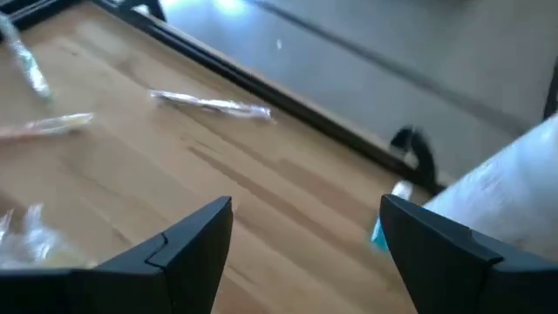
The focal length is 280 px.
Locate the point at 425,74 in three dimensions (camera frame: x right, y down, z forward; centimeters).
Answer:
(87.1, -50.6, 173.1)

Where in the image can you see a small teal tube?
(380, 235)

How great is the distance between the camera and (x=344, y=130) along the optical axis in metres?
0.42

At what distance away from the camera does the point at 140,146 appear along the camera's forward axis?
39.7cm

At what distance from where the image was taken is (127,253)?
62 millimetres

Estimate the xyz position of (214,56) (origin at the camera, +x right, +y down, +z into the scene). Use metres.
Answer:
(-0.117, -0.168, 0.470)

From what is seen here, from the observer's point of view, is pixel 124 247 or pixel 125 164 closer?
pixel 124 247

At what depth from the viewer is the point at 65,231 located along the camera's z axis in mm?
332

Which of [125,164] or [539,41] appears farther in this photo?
[539,41]

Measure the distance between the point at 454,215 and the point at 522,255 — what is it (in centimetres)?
23.6

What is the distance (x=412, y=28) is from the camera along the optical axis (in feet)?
6.38

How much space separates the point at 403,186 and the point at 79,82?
0.51 meters

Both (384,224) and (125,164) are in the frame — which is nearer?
(384,224)

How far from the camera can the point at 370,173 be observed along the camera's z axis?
401mm

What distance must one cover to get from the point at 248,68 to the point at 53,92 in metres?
0.30

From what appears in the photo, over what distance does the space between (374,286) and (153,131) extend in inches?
14.18

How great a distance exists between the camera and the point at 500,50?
193.0 centimetres

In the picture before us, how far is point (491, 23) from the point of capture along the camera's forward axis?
2068mm
